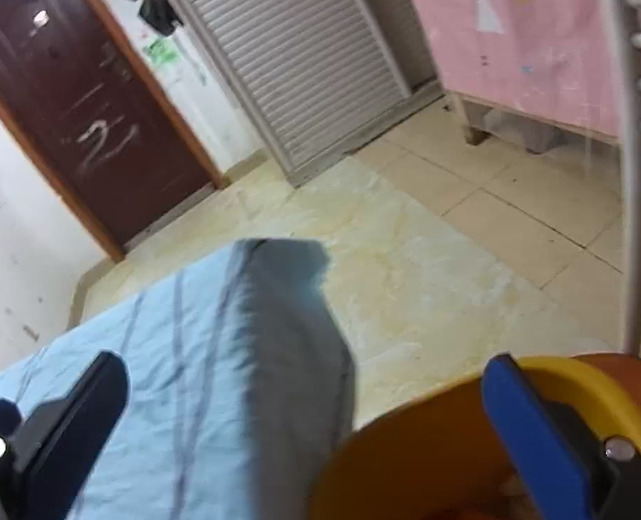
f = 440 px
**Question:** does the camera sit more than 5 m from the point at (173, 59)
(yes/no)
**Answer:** No.

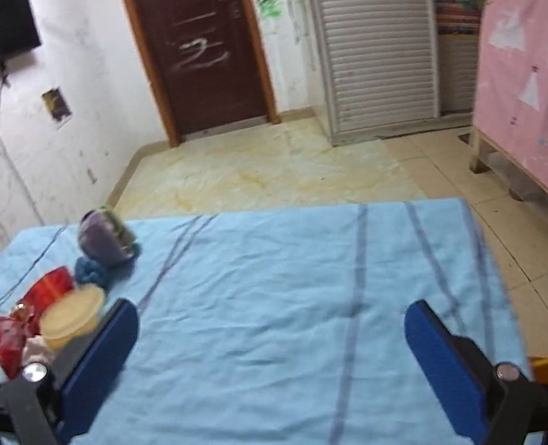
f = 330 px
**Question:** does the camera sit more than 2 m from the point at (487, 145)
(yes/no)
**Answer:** No.

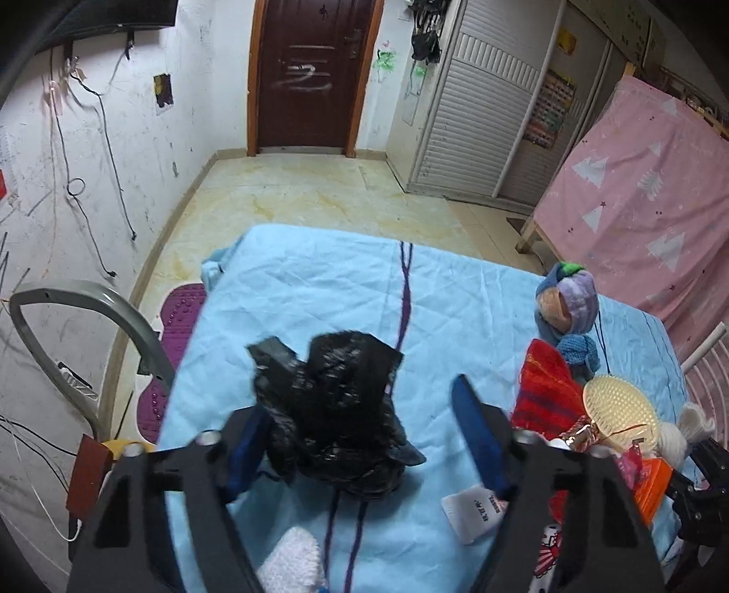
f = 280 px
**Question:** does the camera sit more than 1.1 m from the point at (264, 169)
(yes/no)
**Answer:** Yes.

